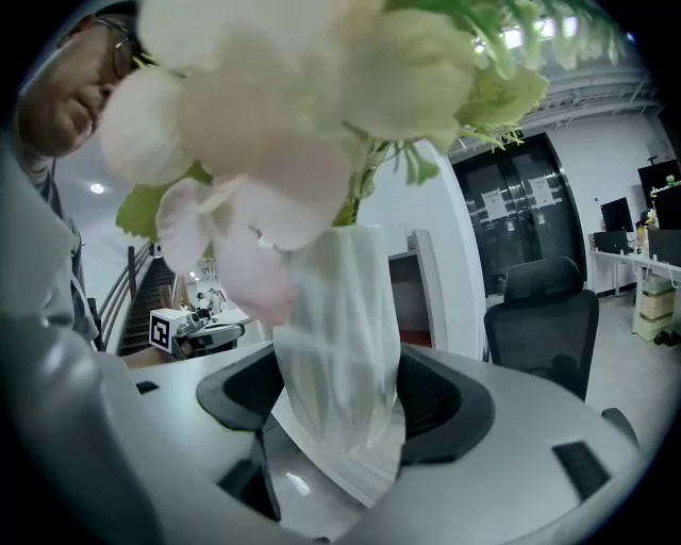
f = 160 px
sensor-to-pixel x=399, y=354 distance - 9 centimetres
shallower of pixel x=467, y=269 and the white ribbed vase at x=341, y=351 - The white ribbed vase at x=341, y=351
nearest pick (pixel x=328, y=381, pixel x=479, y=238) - Pixel x=328, y=381
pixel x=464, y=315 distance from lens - 40 centimetres
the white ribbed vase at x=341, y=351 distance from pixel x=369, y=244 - 6 centimetres
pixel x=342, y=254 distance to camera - 8 centimetres
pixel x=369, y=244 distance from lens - 8 centimetres
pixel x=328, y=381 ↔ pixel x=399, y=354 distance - 4 centimetres
